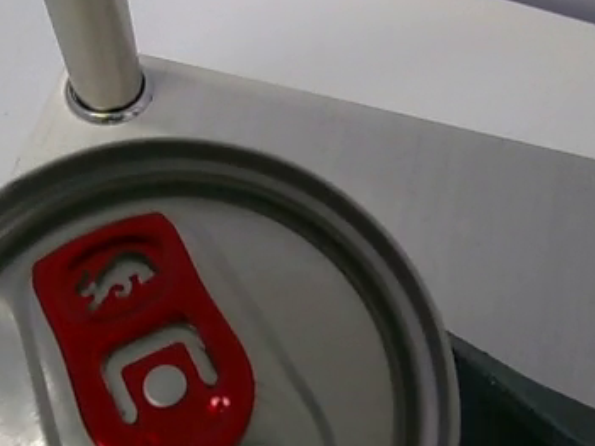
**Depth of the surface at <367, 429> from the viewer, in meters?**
0.085 m

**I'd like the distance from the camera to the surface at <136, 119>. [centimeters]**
22.9 cm

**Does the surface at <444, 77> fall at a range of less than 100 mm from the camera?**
no

